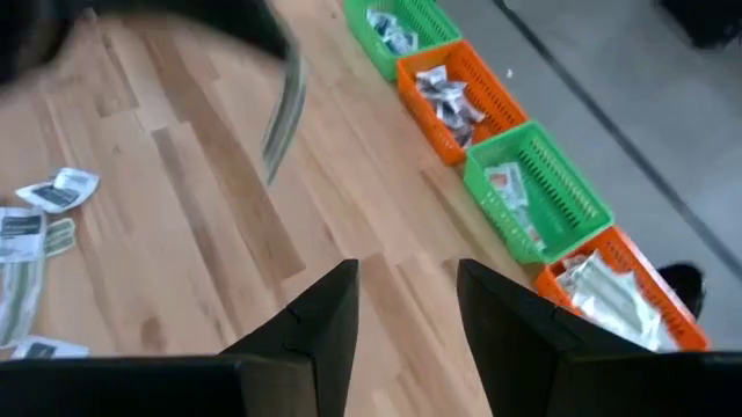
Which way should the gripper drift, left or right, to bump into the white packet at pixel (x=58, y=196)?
Left

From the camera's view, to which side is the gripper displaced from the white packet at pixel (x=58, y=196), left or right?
Right

